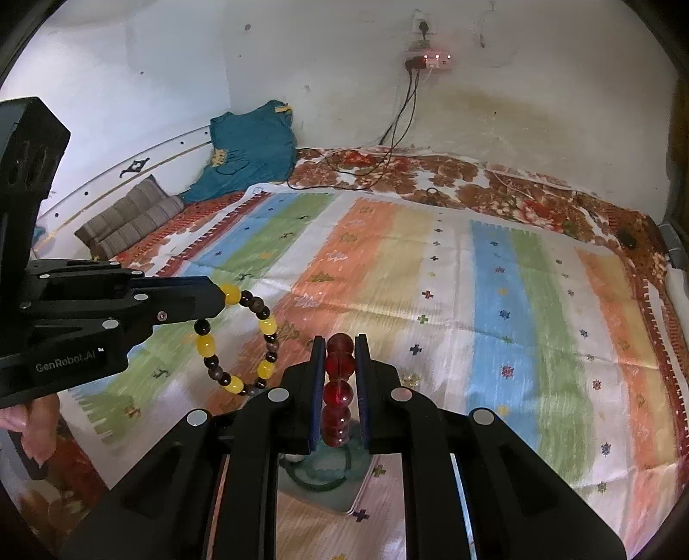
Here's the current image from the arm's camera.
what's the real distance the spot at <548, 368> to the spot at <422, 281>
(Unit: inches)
11 inches
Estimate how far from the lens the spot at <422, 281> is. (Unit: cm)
46 centimeters
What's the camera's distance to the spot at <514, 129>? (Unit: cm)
68 centimeters
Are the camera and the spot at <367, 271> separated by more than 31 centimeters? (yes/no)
Yes
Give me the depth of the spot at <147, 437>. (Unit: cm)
23 centimeters
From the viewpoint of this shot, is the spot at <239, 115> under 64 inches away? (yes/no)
Yes
